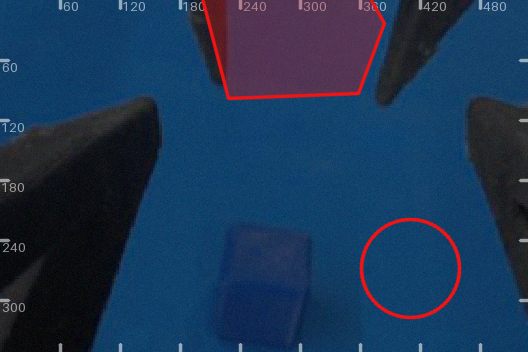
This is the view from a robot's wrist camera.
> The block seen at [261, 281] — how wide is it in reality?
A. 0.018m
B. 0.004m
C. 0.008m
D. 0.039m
D.
